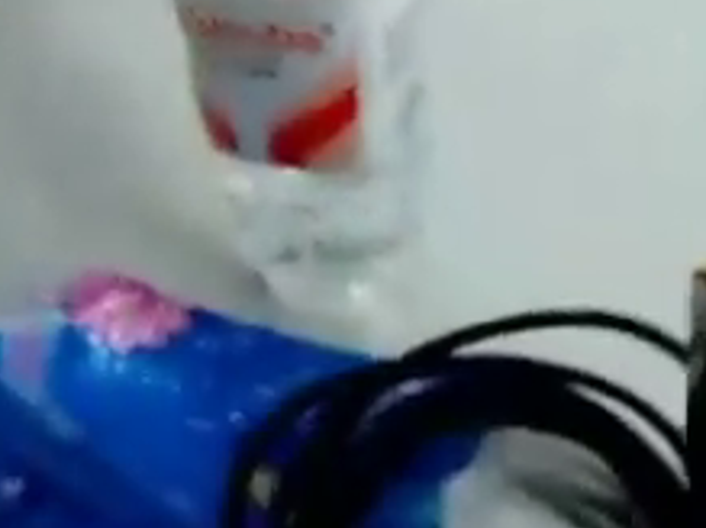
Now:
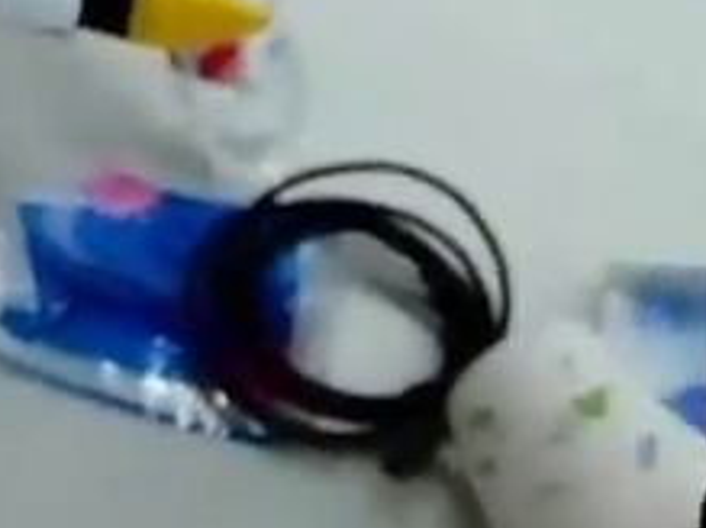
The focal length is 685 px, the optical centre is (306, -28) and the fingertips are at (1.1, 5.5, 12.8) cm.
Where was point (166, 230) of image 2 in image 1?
[195, 393]
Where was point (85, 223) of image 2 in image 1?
[66, 367]
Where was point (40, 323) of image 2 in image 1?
out of view
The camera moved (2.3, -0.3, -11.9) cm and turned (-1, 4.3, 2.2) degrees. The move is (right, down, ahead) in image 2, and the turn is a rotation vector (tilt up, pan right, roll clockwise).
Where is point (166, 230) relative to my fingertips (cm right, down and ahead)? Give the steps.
In image 1: (195, 393)
Lens distortion: too large to triangulate
Depth by eye ≈ 27.6 cm
Right of the camera ≈ -6.0 cm
Down from the camera ≈ 11.1 cm
From the fingertips = (right, down, depth) − fingertips = (-6.0, 11.1, 27.6) − (1.1, 5.5, 12.8) = (-7.1, 5.6, 14.8) cm
Between the fingers? no
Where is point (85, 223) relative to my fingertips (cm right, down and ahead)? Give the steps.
In image 1: (66, 367)
Lens distortion: too large to triangulate
Depth by eye ≈ 26.7 cm
Right of the camera ≈ -9.4 cm
Down from the camera ≈ 10.7 cm
From the fingertips = (right, down, depth) − fingertips = (-9.4, 10.7, 26.7) − (1.1, 5.5, 12.8) = (-10.5, 5.2, 13.9) cm
Between the fingers? no
